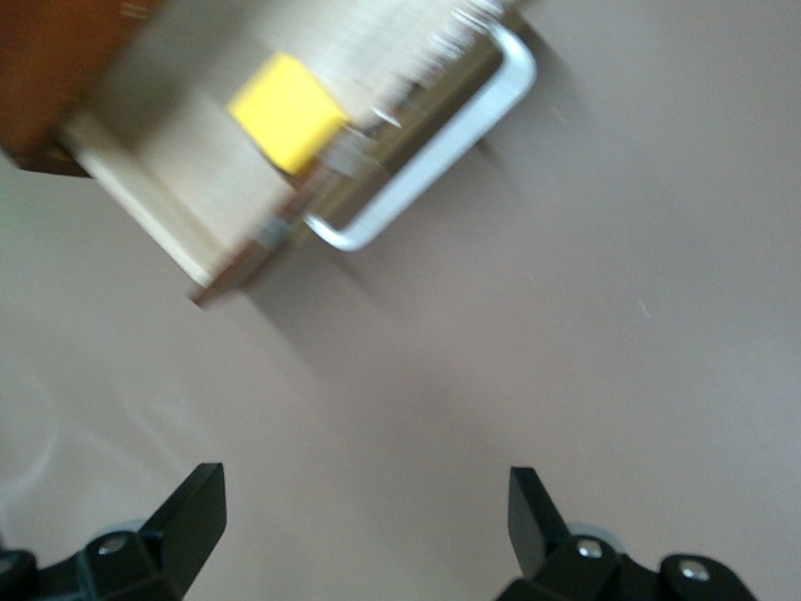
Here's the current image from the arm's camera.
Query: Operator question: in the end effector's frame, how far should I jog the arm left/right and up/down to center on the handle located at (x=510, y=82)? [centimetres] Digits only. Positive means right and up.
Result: [7.6, 17.6]
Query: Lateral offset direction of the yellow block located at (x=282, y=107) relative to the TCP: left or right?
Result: left
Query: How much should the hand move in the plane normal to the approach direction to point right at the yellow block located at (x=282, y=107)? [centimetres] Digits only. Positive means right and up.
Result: [-5.9, 15.9]
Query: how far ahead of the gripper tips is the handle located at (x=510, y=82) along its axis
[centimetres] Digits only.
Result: 14.7
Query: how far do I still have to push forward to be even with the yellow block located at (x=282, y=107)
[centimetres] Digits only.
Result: 13.9
